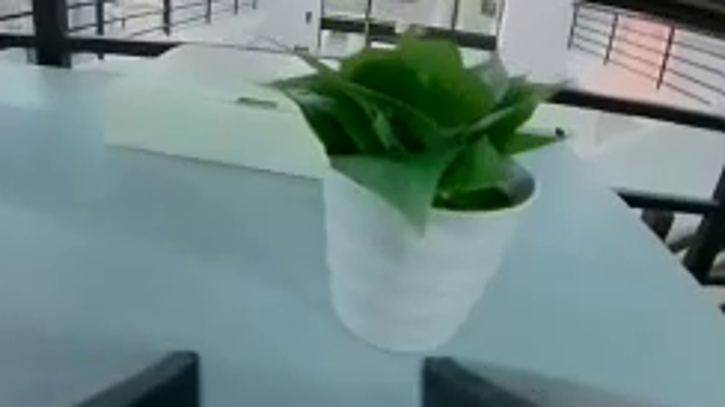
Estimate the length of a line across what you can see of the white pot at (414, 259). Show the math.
Real size: about 8.8 cm
Opposite edges: (326, 262), (501, 259)
Size in pixels = sqrt((501 - 326)^2 + (262 - 259)^2) = 175 px
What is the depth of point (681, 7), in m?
0.600
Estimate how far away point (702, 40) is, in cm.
382.5
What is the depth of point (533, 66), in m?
7.287
